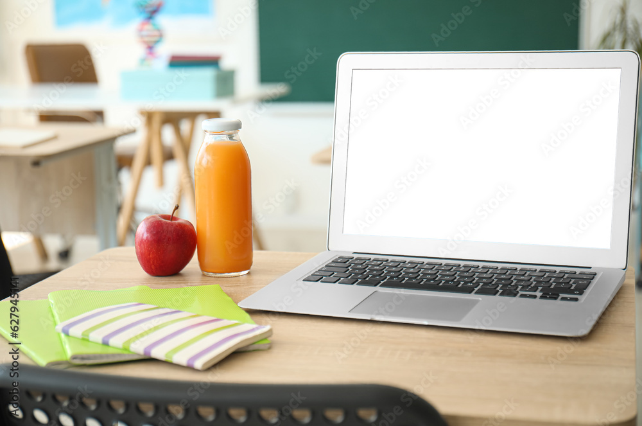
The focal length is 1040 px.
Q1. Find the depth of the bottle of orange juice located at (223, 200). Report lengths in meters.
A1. Maybe 1.047 m.

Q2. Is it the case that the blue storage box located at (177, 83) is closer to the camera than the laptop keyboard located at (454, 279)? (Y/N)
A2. N

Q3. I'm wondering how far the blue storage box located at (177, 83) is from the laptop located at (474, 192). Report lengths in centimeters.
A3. Approximately 179.3 cm.

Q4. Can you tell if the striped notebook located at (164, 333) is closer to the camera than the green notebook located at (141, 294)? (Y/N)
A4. Y

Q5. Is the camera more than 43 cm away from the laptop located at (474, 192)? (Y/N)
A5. Y

